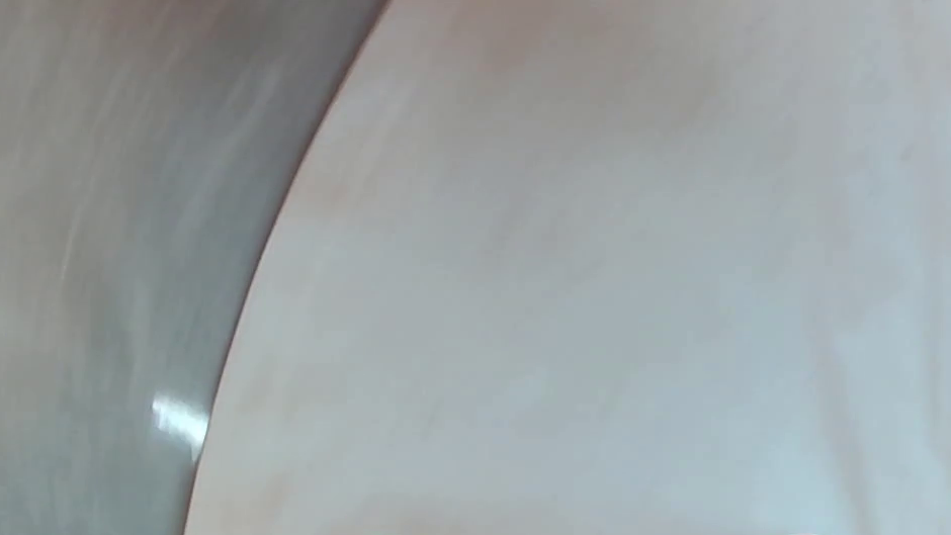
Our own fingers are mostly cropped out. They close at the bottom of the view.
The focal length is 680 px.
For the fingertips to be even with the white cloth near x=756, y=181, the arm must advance 0.161 m.
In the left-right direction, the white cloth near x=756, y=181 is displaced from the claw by 0.080 m to the right.
